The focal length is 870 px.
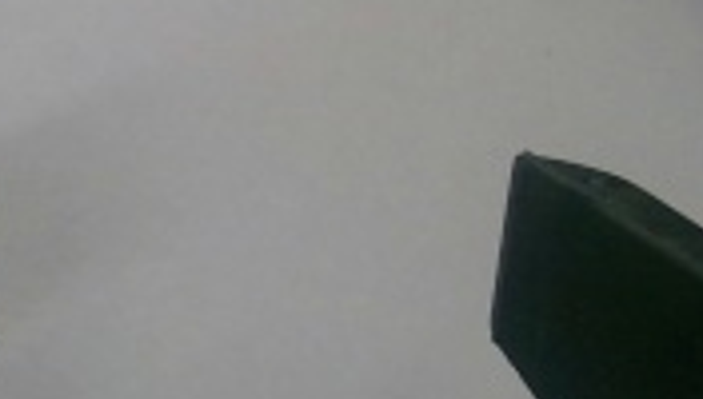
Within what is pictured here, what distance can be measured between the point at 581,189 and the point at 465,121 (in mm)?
147

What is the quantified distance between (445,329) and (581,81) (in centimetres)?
10.6

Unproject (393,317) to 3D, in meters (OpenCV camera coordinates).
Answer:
(0.009, 0.027, 0.205)

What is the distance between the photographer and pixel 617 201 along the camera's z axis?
98mm

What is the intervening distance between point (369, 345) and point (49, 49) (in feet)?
0.32

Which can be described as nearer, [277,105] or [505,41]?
[277,105]

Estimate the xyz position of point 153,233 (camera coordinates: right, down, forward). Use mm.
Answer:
(-41, 7, 178)

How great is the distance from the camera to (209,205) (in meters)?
0.19

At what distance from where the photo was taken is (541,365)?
0.10 m

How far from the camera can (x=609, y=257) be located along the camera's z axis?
0.10 meters

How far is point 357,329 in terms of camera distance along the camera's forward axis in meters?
0.20

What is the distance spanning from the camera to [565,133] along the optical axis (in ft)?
0.88

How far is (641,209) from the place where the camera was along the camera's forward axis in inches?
3.85

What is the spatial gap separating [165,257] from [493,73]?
123 mm

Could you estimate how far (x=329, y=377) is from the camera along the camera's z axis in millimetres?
189

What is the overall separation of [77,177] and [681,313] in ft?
0.40

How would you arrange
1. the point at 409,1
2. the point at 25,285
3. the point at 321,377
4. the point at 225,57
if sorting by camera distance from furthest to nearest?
1. the point at 409,1
2. the point at 225,57
3. the point at 321,377
4. the point at 25,285

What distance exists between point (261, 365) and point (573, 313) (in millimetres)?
93

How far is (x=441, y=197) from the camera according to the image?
0.23 meters

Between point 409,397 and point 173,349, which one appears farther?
point 409,397

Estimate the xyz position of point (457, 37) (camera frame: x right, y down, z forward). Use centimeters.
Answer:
(2.8, -4.6, 25.8)

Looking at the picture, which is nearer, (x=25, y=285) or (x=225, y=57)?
(x=25, y=285)

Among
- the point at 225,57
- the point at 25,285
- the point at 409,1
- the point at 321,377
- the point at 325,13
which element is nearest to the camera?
the point at 25,285
